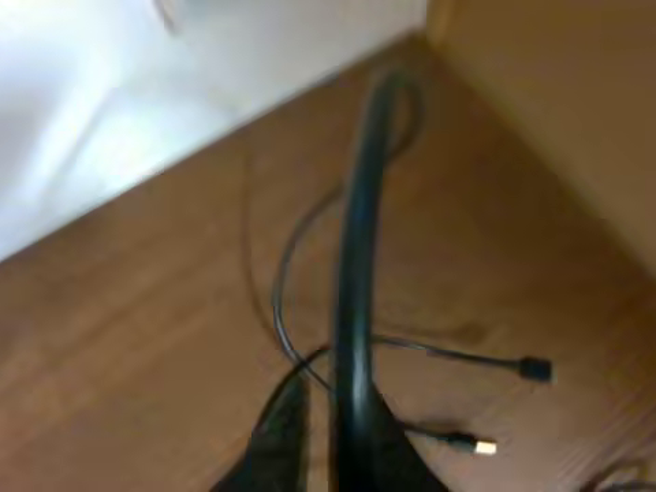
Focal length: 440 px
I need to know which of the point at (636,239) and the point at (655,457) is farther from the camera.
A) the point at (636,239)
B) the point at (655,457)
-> A)
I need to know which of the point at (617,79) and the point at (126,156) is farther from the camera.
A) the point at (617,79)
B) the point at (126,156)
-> B)
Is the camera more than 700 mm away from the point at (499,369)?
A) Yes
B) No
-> B)
